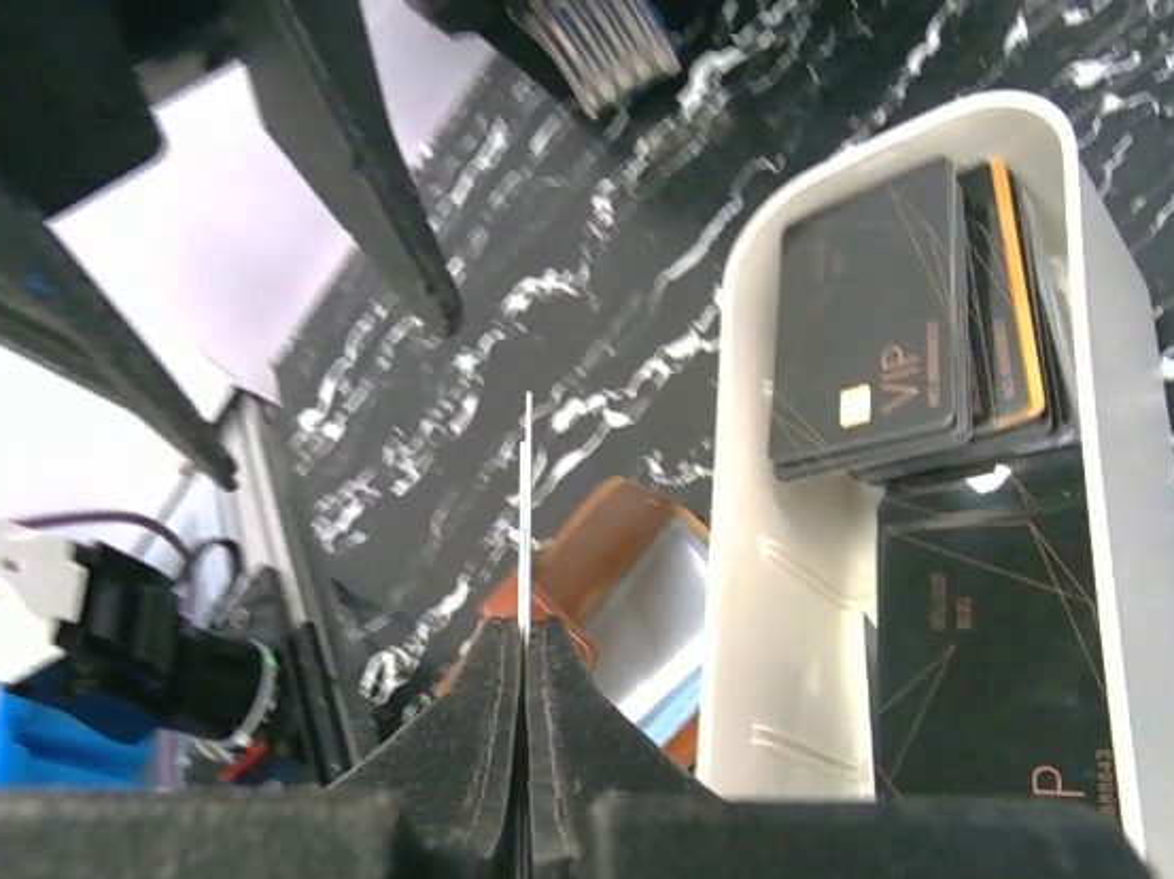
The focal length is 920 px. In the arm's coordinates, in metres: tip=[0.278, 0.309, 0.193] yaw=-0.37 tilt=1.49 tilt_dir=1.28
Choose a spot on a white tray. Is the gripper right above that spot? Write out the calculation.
White tray: pixel (795, 529)
Where the gripper would land: (962, 833)
Gap right in the image ≈ -0.011 m
Gap up in the image ≈ 0.086 m
Image right, in the arm's axes = (cos(yaw), sin(yaw)) = (cos(-0.37), sin(-0.37)) = (0.932, -0.362)
Image up, in the arm's axes = (-sin(yaw), cos(yaw)) = (0.362, 0.932)
Move = gap right × image right + gap up × image up = -0.011 × (0.932, -0.362) + 0.086 × (0.362, 0.932) = (0.021, 0.084) m
Target = tip + move = (0.278, 0.309) + (0.021, 0.084) = (0.299, 0.393) m
Length of the move = √(0.021² + 0.084²) = 0.087 m
Lined up (within 0.02 m)? 0.087 ≥ 0.02, so no
